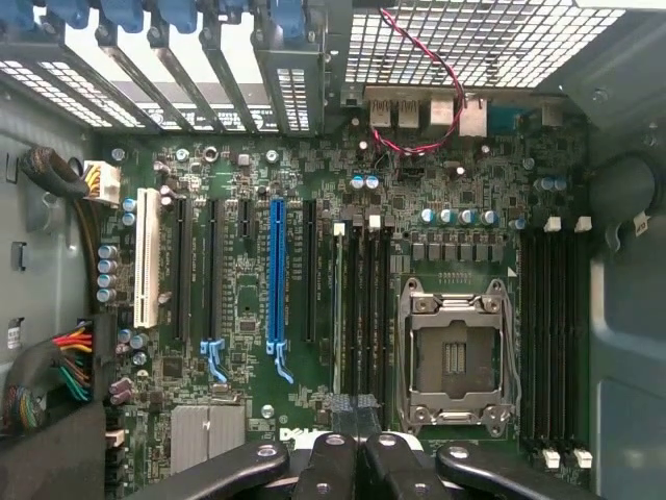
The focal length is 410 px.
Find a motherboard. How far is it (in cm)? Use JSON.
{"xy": [304, 283], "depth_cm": 26.2}
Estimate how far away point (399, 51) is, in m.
0.198
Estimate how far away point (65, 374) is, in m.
0.222
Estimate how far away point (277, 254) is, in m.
0.261
